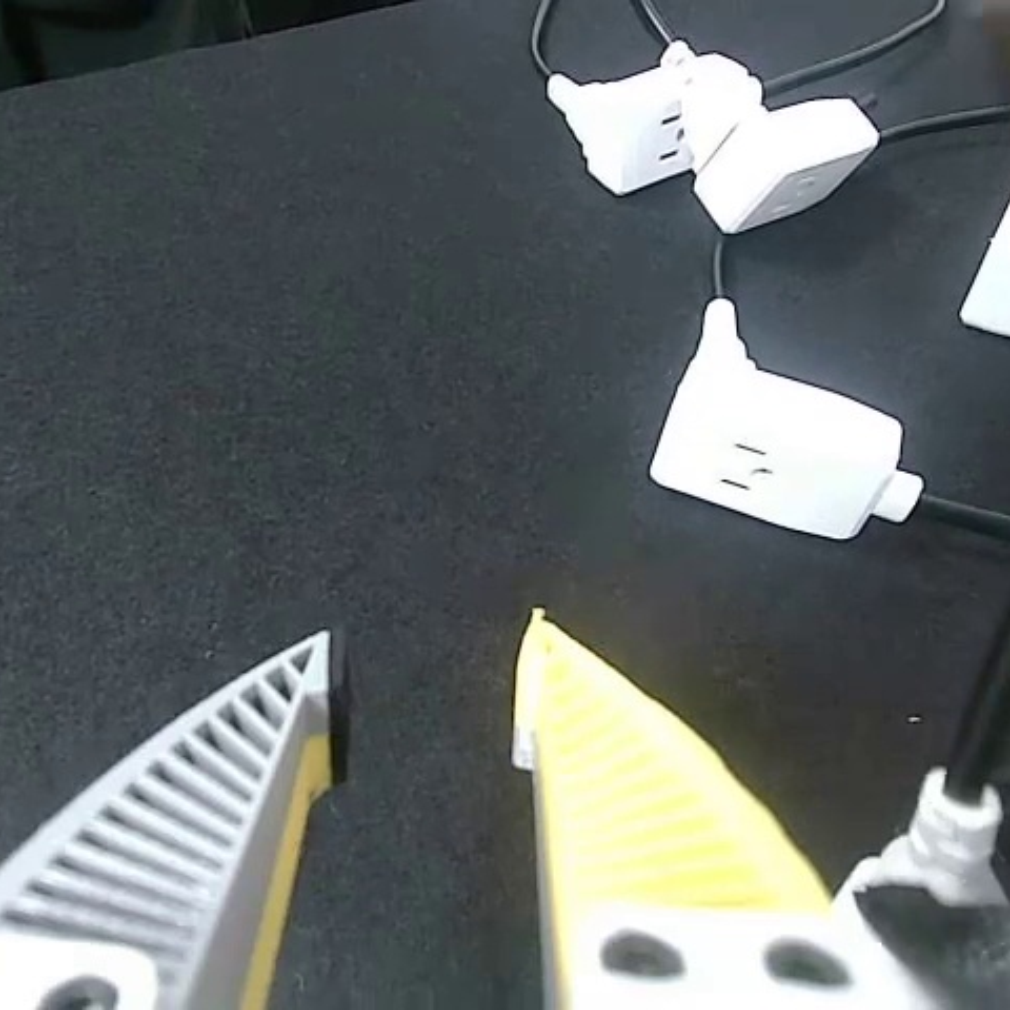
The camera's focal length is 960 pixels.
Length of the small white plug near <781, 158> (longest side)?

Approximately 5.2 centimetres.

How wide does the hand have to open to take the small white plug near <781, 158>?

Approximately 3.3 centimetres.

